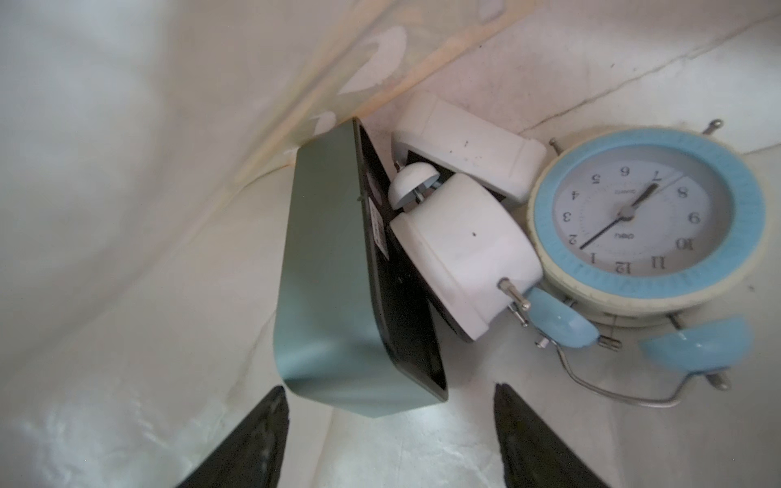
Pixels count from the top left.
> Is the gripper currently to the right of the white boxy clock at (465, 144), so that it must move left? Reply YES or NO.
NO
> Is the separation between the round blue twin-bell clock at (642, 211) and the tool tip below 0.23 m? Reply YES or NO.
YES
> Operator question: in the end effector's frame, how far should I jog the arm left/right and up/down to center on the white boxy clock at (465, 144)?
right: 4.2 cm, up: 6.6 cm
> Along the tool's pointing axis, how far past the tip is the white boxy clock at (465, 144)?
9.8 cm
